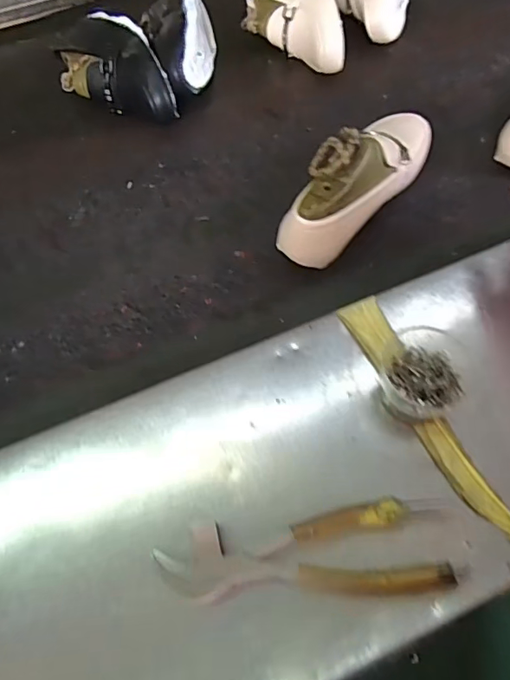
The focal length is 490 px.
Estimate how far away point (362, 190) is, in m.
0.459
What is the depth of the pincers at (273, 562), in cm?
31.3
